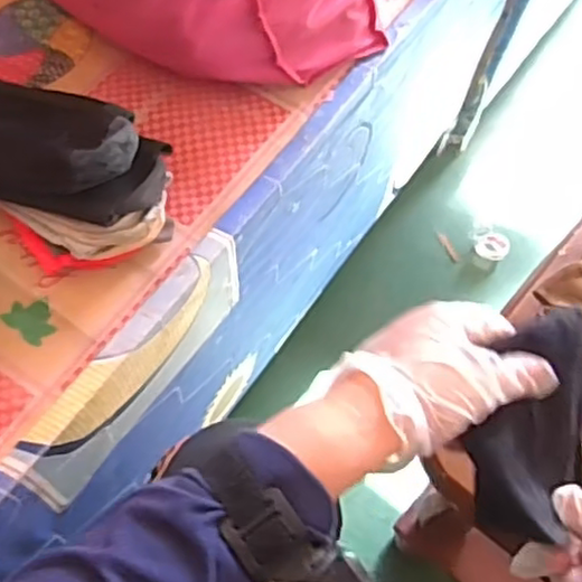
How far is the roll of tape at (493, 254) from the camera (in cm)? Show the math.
Edges: (490, 231), (490, 271)
True size ≈ 6.3 cm
Size in the image = 271 − 231 = 40 px
Focal length ≈ 740 px
Depth = focal length × true size ÷ size in the image = 740 × 6.3 ÷ 40 = 116.5 cm
